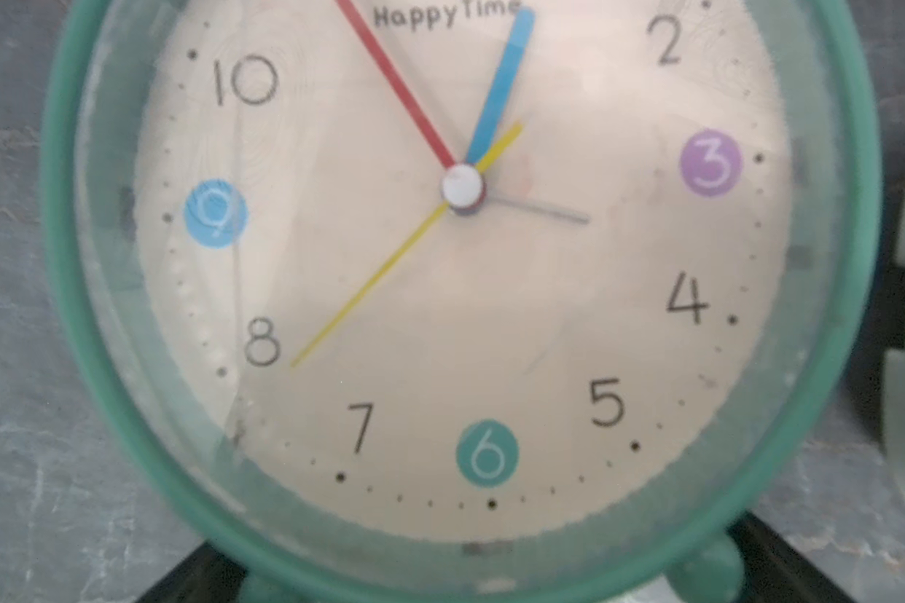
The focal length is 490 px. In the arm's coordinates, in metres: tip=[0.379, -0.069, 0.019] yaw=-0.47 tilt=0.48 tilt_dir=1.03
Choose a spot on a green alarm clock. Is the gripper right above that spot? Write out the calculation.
Green alarm clock: pixel (460, 186)
Spot straight below the gripper: (497, 527)
Gap right in the picture ≈ -0.006 m
Gap up in the picture ≈ 0.060 m
Picture right, in the arm's axes = (cos(yaw), sin(yaw)) = (cos(-0.47), sin(-0.47)) = (0.892, -0.453)
Picture up, in the arm's axes = (-sin(yaw), cos(yaw)) = (0.453, 0.892)
Move = gap right · picture right + gap up · picture up = -0.006 · (0.892, -0.453) + 0.060 · (0.453, 0.892) = (0.022, 0.056) m
Goal = tip + move = (0.379, -0.069) + (0.022, 0.056) = (0.401, -0.013) m
Length of the move = √(0.022² + 0.056²) = 0.060 m
Lined up (within 0.02 m)? 0.060 ≥ 0.02, so no
